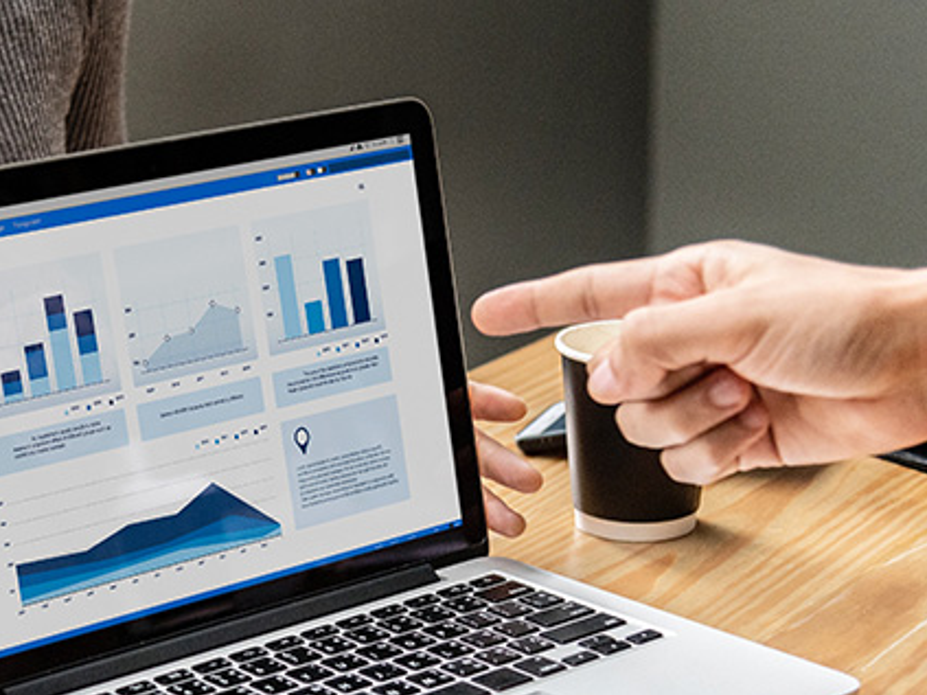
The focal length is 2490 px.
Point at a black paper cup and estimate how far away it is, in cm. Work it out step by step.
Location: (614, 461)
Opposite edges: (562, 329), (649, 540)
Span in the image = sqrt((649 - 562)**2 + (540 - 329)**2) = 228 px
Physical span ~ 10.7 cm
Distance = focal length * physical span / span in the image = 2490 * 10.7 / 228 = 116.9 cm
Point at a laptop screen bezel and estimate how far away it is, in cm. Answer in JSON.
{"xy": [88, 180], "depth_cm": 100.9}
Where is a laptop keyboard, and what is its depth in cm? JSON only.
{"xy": [323, 687], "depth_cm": 98.4}
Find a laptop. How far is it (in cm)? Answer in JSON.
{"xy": [246, 522], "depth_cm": 104.9}
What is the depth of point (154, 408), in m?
1.02
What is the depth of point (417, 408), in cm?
109.0
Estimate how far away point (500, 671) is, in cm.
99.4
